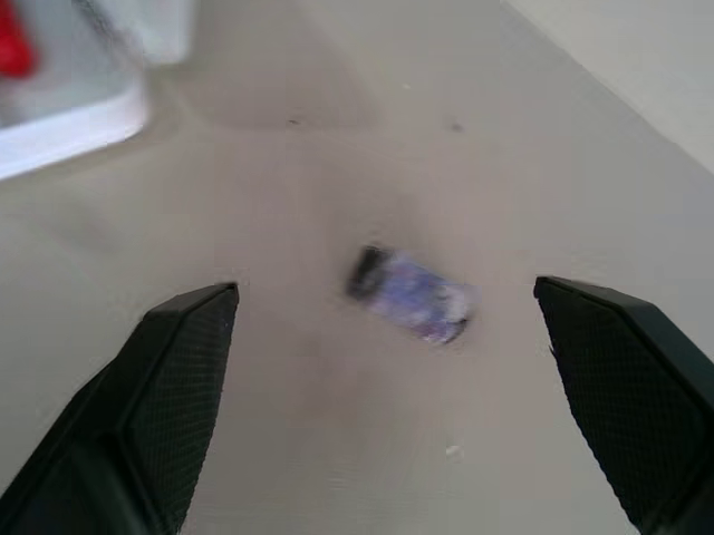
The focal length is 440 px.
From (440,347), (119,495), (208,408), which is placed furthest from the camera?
(440,347)

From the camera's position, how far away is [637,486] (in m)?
0.067

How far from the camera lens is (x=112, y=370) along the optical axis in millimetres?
65

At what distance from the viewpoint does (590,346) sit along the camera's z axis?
0.080 metres

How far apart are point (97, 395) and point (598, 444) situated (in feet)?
0.270

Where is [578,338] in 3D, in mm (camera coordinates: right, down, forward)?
(44, 14, 85)

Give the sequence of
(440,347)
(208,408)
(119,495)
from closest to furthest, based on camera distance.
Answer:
(119,495)
(208,408)
(440,347)

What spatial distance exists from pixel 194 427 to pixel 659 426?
0.240 ft

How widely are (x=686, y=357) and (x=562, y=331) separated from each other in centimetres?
2.7

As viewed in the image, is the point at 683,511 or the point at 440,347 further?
the point at 440,347

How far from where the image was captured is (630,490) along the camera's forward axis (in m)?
0.069

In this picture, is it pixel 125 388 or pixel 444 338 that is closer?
pixel 125 388

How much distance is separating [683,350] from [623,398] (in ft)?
0.039

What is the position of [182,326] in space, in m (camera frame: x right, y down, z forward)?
(-0.028, 0.010, 0.072)

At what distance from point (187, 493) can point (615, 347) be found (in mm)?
76

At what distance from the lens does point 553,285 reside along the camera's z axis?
0.094 metres

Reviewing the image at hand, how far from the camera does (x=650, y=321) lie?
70 mm

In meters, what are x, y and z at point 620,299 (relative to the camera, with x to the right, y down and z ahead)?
(0.048, 0.006, 0.077)

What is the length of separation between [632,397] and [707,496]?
0.016 metres

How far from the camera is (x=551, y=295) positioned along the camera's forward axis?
0.095 meters

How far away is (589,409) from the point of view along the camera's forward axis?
80 mm

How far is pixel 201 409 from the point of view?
0.078 meters

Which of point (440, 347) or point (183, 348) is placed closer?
point (183, 348)
